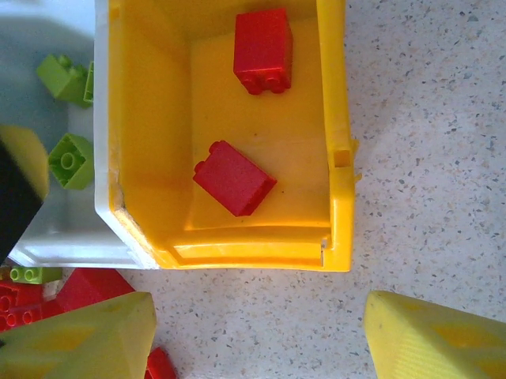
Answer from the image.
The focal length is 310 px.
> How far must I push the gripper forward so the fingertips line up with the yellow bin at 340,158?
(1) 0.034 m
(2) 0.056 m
2
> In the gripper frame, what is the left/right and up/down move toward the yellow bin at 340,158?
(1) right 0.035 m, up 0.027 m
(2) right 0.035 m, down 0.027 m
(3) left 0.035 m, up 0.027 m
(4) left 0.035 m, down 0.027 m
1
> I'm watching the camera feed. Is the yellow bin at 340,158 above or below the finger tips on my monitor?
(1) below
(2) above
2
